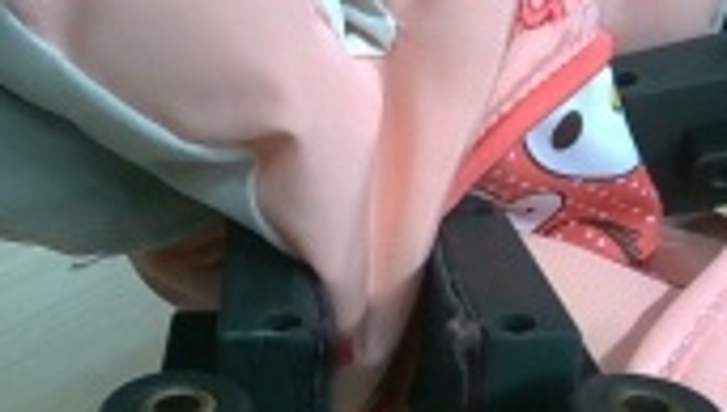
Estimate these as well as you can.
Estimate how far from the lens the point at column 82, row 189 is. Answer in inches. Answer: 3.4 in.
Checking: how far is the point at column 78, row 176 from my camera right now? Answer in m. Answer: Estimated at 0.086 m.
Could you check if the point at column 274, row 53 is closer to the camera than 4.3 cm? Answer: no
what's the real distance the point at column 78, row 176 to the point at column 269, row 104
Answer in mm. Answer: It comes to 21 mm.
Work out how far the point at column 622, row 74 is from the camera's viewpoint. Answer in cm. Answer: 10.7 cm from the camera.
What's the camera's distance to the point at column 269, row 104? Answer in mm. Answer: I'd say 79 mm.
